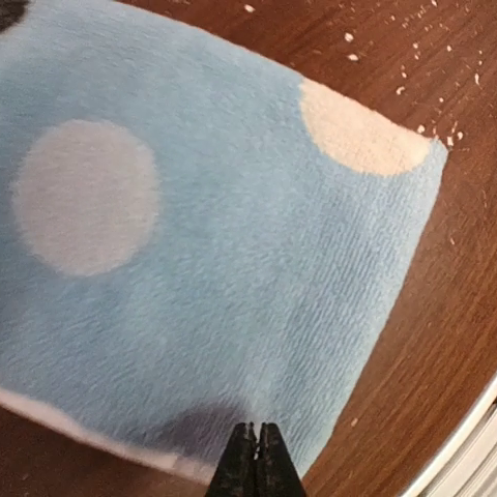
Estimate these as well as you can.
Relative to the end effector, the spotted light-blue towel seen at (x=166, y=230) falls on the left.
The axial distance from the jaws to the spotted light-blue towel seen at (x=166, y=230) is 26 millimetres.
Seen from the wrist camera, the spotted light-blue towel seen at (x=166, y=230) sits off the gripper axis vertically, at 55 millimetres up.
